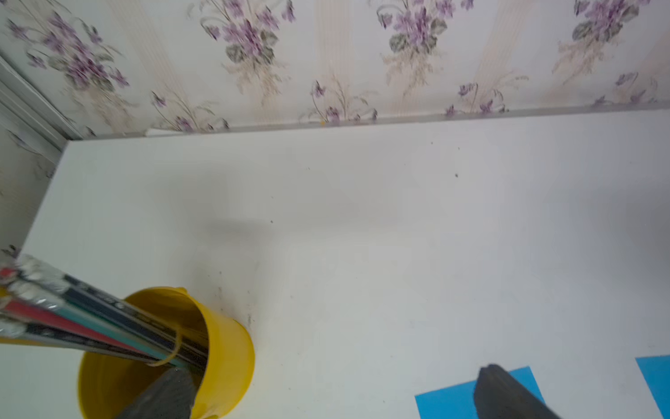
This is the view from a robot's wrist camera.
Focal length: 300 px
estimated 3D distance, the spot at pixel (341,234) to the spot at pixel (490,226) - 183 mm
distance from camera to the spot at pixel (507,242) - 358 mm
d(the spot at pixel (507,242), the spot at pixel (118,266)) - 470 mm
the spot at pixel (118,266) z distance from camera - 365 mm
